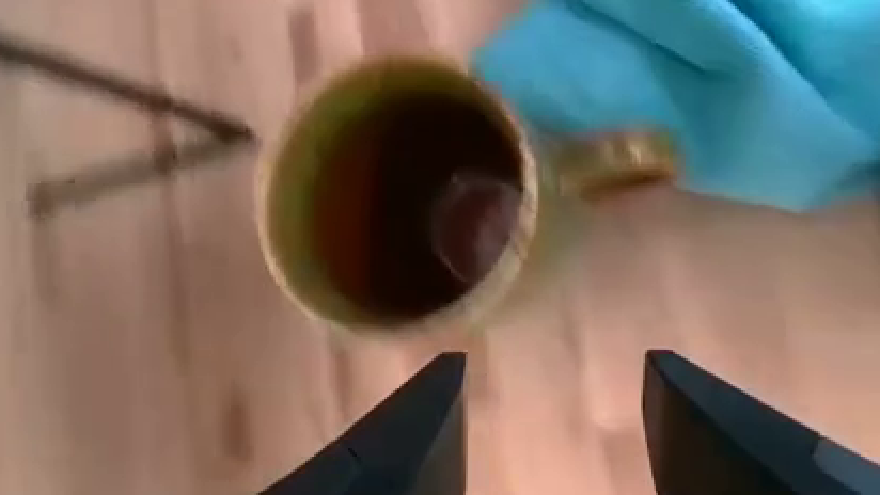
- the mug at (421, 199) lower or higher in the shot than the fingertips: higher
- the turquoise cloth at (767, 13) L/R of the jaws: right
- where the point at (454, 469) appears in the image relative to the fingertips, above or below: below
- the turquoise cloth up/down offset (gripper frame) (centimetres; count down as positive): -5.1
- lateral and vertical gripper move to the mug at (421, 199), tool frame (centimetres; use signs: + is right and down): (-4.7, 3.1)
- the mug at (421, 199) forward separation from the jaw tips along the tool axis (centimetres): 21.8
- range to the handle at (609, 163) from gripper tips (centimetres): 12.9
